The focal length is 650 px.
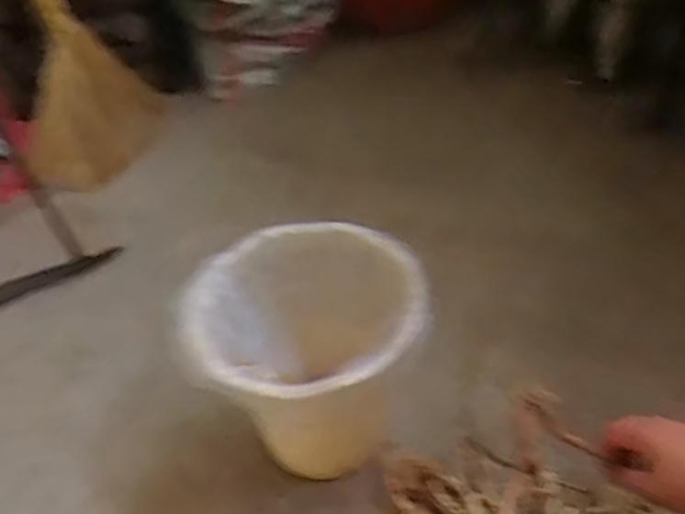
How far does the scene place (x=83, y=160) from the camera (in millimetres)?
1539

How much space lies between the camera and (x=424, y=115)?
156.2cm

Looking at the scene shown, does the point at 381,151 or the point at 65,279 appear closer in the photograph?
the point at 65,279

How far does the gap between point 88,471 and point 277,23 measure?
1087mm

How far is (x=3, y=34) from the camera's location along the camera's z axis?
1502 mm

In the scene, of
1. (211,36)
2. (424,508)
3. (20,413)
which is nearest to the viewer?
(424,508)

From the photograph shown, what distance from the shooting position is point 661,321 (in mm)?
1097

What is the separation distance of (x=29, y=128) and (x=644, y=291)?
1.309 metres

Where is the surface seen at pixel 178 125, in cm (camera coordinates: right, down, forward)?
(-43.7, -35.2, 174.1)

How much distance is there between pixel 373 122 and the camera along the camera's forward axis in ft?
5.538

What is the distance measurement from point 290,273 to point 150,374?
0.336 metres

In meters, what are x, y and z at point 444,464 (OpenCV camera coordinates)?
(0.140, 0.284, 0.890)

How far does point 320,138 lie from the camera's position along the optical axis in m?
1.833

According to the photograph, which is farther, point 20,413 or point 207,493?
point 20,413

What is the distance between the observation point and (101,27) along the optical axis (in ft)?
4.921

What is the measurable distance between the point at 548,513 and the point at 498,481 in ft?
0.238

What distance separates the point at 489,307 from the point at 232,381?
3.322 ft

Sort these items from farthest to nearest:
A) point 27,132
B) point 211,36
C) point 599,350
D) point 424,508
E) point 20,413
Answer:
1. point 211,36
2. point 27,132
3. point 599,350
4. point 20,413
5. point 424,508

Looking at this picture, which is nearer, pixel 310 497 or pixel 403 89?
pixel 310 497

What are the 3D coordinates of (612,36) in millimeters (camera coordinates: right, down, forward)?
(517, -424, 1251)

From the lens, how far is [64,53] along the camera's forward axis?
4.804ft

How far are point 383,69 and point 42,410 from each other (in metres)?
1.026

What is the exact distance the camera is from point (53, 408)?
1.047 m
